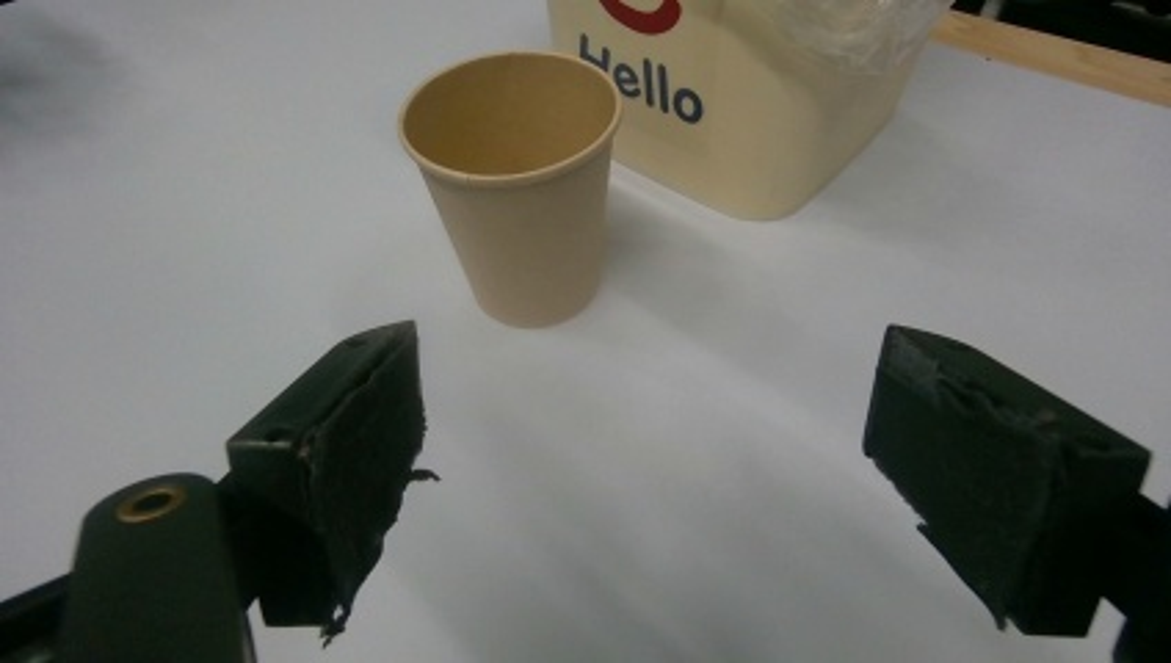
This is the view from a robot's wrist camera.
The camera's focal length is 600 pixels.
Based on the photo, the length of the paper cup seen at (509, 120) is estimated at 3.7 in.
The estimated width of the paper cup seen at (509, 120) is 2.3 in.
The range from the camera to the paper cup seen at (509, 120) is 9.0 in.
